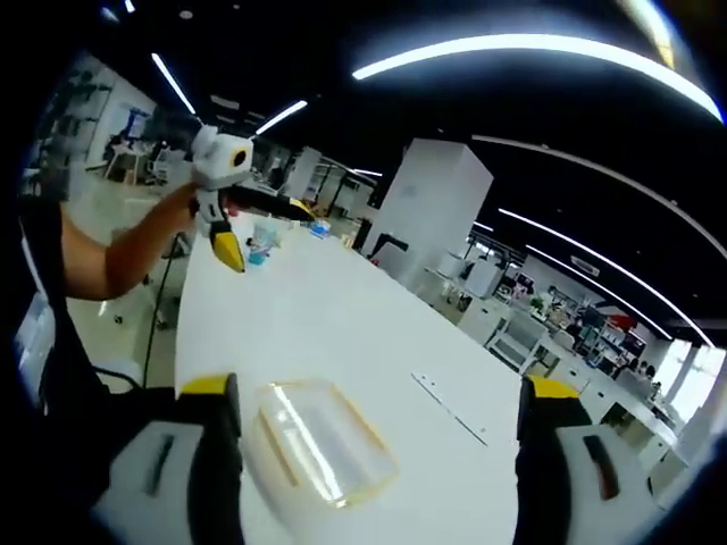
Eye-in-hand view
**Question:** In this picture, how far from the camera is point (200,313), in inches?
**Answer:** About 17.4 inches

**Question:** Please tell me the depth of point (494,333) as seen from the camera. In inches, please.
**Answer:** About 87.9 inches

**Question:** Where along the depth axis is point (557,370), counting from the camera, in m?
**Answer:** About 1.640 meters

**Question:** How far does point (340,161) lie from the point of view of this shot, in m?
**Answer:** About 6.154 meters

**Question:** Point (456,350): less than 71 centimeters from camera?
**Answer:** No

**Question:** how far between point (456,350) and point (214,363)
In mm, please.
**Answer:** About 851 millimeters

